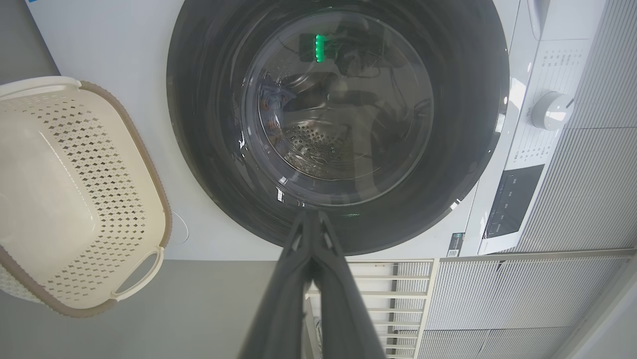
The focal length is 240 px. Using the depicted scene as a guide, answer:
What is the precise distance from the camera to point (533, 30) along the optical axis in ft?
1.05

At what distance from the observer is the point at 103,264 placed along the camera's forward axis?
39.2cm

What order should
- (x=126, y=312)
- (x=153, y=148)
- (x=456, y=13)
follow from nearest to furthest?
1. (x=456, y=13)
2. (x=153, y=148)
3. (x=126, y=312)

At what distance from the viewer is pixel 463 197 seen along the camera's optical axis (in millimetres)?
398

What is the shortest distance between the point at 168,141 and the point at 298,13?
0.969ft

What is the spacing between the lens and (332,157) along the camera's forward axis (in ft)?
1.42

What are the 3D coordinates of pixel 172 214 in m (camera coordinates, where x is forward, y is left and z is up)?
(0.499, 0.309, -0.046)

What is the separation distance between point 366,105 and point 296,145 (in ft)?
0.44

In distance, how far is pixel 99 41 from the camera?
0.34 m

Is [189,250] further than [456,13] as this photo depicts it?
Yes

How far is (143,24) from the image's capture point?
324 millimetres

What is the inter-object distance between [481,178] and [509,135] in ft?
0.26

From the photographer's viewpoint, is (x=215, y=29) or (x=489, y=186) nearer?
(x=215, y=29)

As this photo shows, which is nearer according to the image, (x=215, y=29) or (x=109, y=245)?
(x=215, y=29)

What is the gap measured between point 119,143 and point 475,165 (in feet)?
1.86

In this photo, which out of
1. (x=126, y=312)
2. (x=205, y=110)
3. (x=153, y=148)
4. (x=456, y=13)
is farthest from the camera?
(x=126, y=312)

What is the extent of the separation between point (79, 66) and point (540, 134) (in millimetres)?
754

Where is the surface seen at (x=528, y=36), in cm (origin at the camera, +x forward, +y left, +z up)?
(32.5, -29.1, 21.9)

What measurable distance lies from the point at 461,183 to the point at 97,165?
0.61 meters

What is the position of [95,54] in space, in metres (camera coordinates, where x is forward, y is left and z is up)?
(0.347, 0.343, 0.210)

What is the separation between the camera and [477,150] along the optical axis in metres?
0.35

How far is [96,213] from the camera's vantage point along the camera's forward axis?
1.445ft

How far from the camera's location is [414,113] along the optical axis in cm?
37.8
